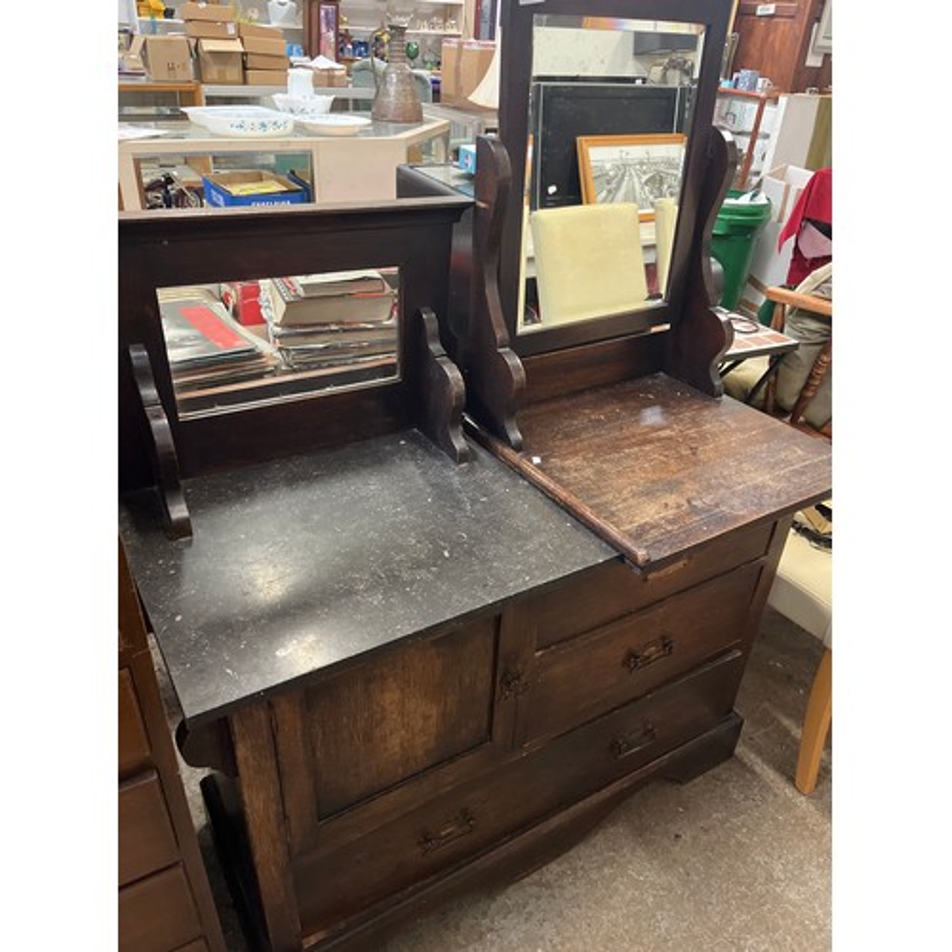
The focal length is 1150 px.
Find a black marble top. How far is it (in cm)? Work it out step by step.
Pixel: (337, 560)
Edge pixels: (143, 602), (562, 511)
Size in the image = sqrt((562 - 143)**2 + (602 - 511)**2) = 429 px
Actual size ~ 62.0 cm
Distance = focal length * actual size / size in the image = 1150 * 62.0 / 429 = 166.2 cm
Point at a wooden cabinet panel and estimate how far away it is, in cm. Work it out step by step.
Pixel: (509, 800)
Edge pixels: (299, 907), (741, 671)
Size in the image = sqrt((741 - 299)**2 + (907 - 671)**2) = 501 px
Actual size ~ 84.5 cm
Distance = focal length * actual size / size in the image = 1150 * 84.5 / 501 = 194.0 cm
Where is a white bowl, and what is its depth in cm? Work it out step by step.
Pixel: (240, 120)
Edge pixels: (183, 111), (294, 126)
Size in the image = sqrt((294 - 183)**2 + (126 - 111)**2) = 112 px
Actual size ~ 26.9 cm
Distance = focal length * actual size / size in the image = 1150 * 26.9 / 112 = 276.2 cm
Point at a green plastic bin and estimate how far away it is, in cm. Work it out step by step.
Pixel: (737, 240)
Edge pixels: (726, 307), (745, 193)
Size in the image = sqrt((745 - 726)**2 + (307 - 193)**2) = 116 px
Actual size ~ 37.2 cm
Distance = focal length * actual size / size in the image = 1150 * 37.2 / 116 = 368.8 cm
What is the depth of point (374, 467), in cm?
181.3
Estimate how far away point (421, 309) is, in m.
1.822
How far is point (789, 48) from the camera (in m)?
4.179
